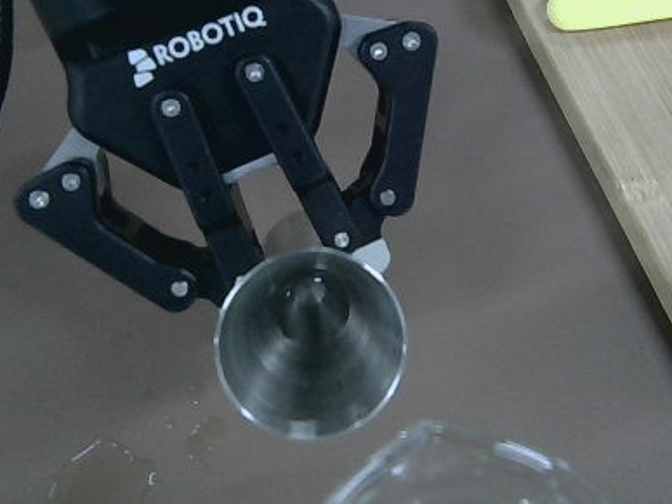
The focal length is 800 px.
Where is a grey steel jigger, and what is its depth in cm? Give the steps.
Location: (313, 329)
Edges: (216, 344), (405, 344)
Apparent span = 405 - 216 = 189 px
Actual span ≈ 5.0 cm
Distance from the camera = focal length * actual span / apparent span = 800 * 5.0 / 189 = 21.2 cm
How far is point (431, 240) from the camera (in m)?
0.378
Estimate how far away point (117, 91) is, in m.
0.210
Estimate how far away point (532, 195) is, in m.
0.387
